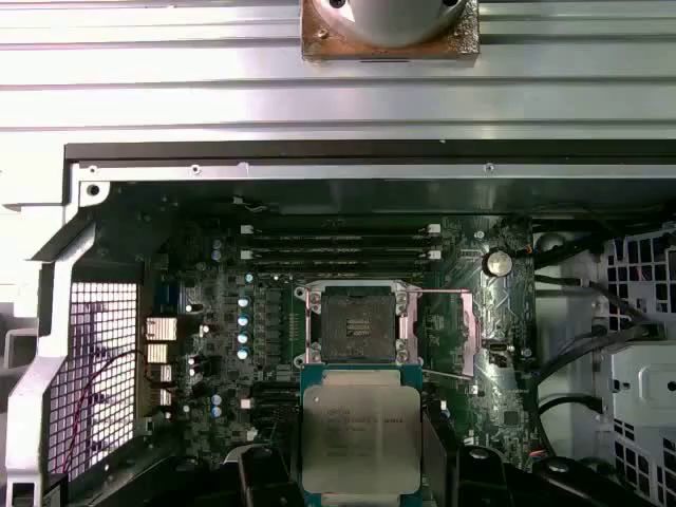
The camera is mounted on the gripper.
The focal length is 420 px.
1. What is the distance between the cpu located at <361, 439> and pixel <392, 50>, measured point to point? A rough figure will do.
The vector from the cpu located at <361, 439> to pixel <392, 50> has a length of 33 centimetres.
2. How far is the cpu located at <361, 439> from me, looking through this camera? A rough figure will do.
The camera sees the cpu located at <361, 439> at a depth of 15 centimetres.
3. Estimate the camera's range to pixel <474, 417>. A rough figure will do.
Looking through the camera, pixel <474, 417> is about 33 centimetres away.
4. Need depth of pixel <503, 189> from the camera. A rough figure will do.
In this image, the depth of pixel <503, 189> is roughly 23 centimetres.
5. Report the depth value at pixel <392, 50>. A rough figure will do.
The distance from the camera to pixel <392, 50> comes out to 36 centimetres.
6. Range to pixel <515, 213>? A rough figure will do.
The distance from the camera to pixel <515, 213> is 34 centimetres.
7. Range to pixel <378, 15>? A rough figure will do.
The distance from the camera to pixel <378, 15> is 33 centimetres.
